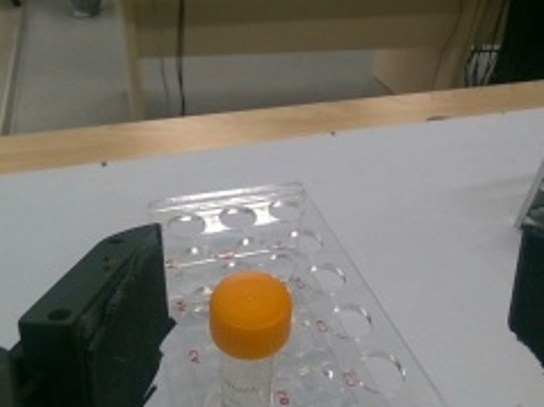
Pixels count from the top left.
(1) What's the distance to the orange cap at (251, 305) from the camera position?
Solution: 12.2 cm.
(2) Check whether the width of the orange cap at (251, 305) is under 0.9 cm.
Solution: No.
